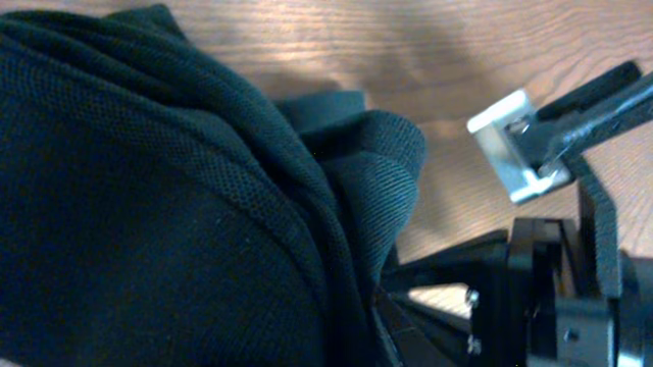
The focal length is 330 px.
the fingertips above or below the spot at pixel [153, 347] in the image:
above
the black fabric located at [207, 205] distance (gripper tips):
1.9 inches
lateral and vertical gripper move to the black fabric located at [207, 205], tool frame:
1.5 inches left / 0.8 inches up
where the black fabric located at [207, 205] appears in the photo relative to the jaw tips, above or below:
above
